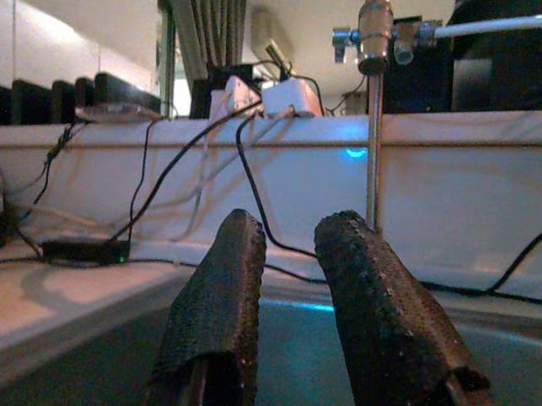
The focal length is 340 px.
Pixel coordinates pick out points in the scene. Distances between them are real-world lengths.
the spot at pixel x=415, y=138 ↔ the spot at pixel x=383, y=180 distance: 3 in
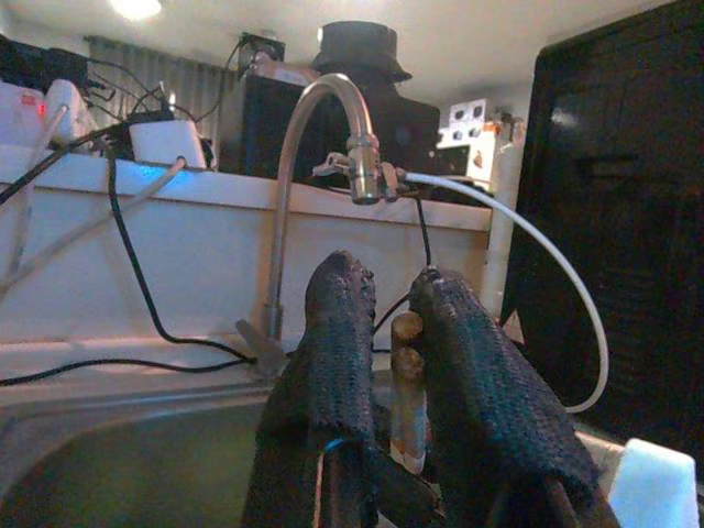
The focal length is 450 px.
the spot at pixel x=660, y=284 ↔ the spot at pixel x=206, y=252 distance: 19 in
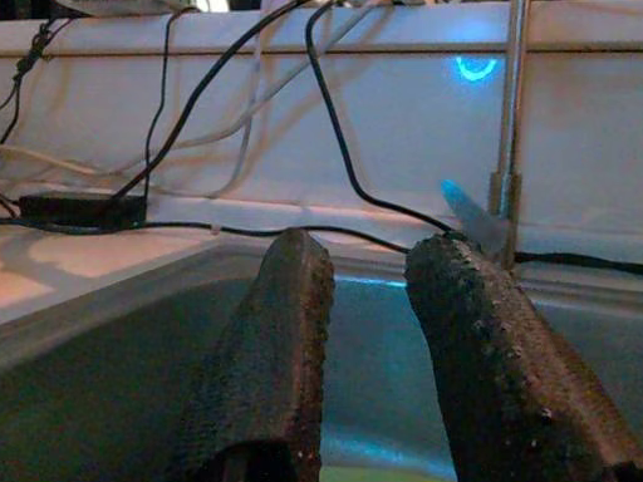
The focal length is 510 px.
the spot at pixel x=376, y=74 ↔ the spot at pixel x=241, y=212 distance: 8 in
